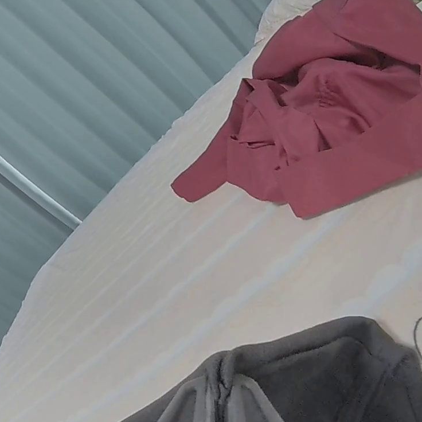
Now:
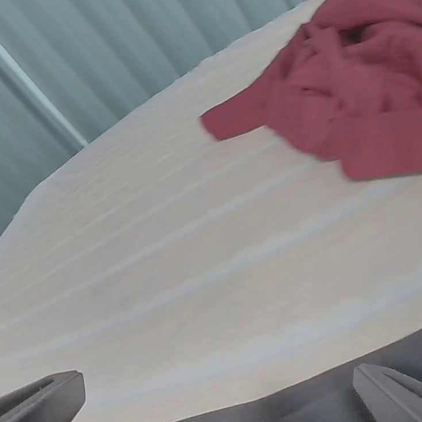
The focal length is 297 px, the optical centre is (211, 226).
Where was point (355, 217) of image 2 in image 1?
[313, 252]
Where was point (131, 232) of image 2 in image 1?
[128, 302]
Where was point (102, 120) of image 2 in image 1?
[92, 195]
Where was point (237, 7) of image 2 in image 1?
[196, 65]
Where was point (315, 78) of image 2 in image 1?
[257, 132]
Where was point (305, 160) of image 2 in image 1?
[267, 206]
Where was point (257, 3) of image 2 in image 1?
[213, 58]
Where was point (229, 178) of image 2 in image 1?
[205, 236]
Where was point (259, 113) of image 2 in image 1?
[222, 170]
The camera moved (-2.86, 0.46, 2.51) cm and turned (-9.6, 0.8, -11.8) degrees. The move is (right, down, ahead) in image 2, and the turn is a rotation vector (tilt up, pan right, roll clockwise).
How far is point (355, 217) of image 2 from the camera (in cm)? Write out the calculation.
In image 1: (313, 252)
Lens distortion: too large to triangulate
Depth ≈ 19.7 cm
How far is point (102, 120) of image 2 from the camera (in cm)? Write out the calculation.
In image 1: (92, 195)
Lens distortion: too large to triangulate
Depth ≈ 146.7 cm
